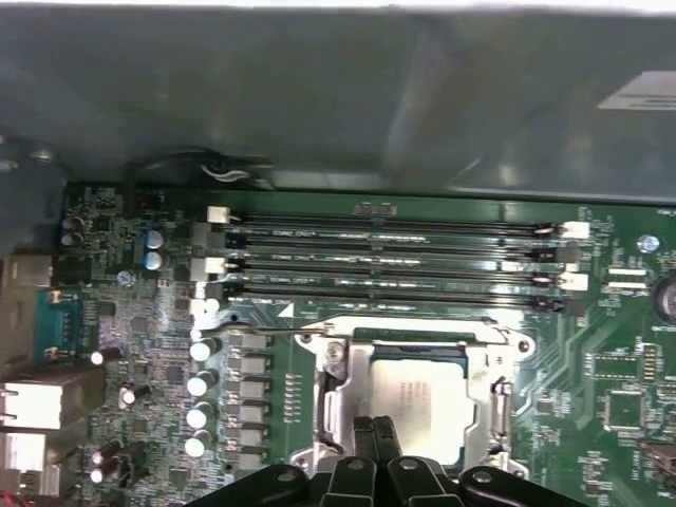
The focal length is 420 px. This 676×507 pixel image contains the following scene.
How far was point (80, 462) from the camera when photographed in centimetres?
18.2

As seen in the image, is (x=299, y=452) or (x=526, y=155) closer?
(x=526, y=155)

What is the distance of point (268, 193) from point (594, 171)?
0.124 metres

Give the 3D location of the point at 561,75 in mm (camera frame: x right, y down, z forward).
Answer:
(39, -32, 73)

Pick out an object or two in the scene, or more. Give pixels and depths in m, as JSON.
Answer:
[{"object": "green board", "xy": [618, 318], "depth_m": 0.179}, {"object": "cpu cover", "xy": [335, 398], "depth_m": 0.176}]

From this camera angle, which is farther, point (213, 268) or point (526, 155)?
point (213, 268)

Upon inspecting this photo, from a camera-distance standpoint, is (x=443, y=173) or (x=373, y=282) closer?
(x=443, y=173)

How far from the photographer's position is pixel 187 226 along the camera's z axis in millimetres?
185

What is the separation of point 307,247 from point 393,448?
0.288ft

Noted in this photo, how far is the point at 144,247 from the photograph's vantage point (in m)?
0.183

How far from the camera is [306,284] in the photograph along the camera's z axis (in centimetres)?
18.2

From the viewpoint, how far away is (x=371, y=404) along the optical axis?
174mm

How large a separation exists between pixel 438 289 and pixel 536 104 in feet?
0.342

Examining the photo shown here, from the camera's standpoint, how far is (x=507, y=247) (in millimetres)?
178

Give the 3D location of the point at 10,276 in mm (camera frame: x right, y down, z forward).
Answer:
(-128, 7, 160)

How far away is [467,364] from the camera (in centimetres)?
17.3

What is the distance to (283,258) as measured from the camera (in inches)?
7.15

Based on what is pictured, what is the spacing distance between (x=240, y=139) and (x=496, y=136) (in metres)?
0.075
